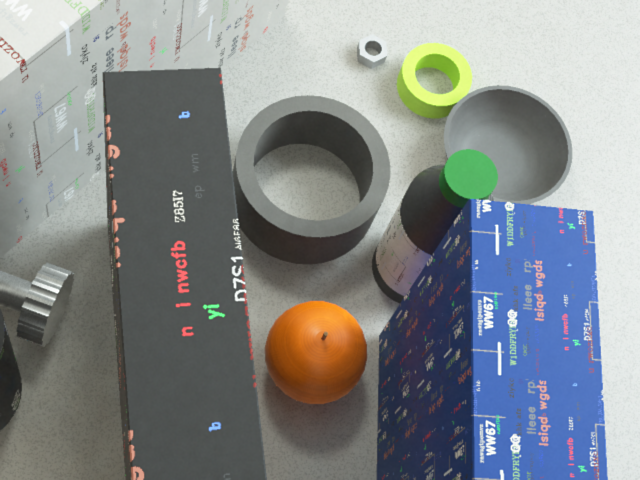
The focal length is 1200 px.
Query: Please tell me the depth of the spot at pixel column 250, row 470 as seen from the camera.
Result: 528 millimeters
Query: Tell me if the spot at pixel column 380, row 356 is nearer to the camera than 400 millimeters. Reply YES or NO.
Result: NO
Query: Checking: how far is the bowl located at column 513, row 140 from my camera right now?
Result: 832 millimeters
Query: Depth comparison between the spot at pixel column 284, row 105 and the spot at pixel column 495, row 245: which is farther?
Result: the spot at pixel column 284, row 105
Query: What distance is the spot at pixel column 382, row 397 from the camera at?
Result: 738 millimeters
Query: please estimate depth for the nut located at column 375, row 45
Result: 843 millimeters
